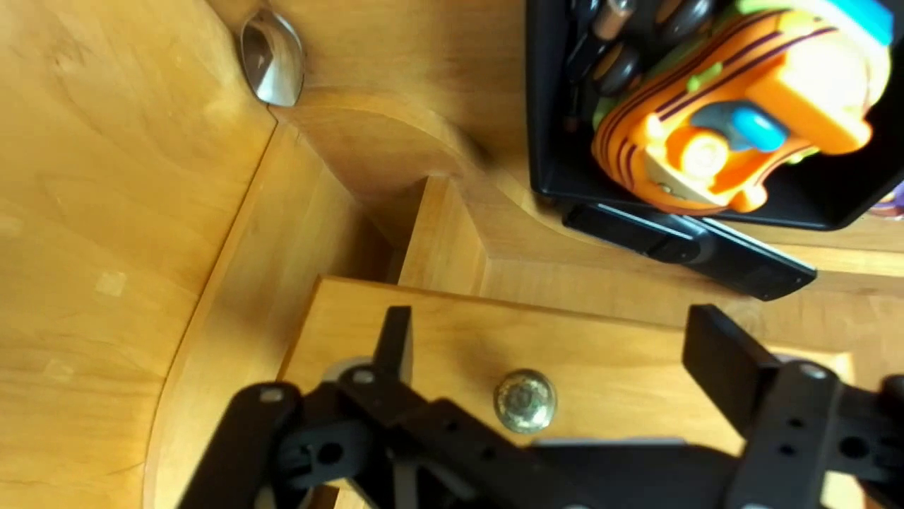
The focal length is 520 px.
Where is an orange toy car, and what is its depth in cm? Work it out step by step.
Position in the image: (734, 120)
Opposite edges: (695, 41), (790, 162)
Span in pixels = sqrt((790 - 695)^2 + (162 - 41)^2) = 154 px
Actual span: about 6.4 cm
Distance from the camera = focal length * actual span / span in pixels = 520 * 6.4 / 154 = 21.6 cm
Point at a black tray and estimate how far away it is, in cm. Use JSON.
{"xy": [540, 162], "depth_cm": 28.7}
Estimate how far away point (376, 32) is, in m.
0.287
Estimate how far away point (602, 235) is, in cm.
37.0
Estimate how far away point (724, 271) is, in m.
0.380
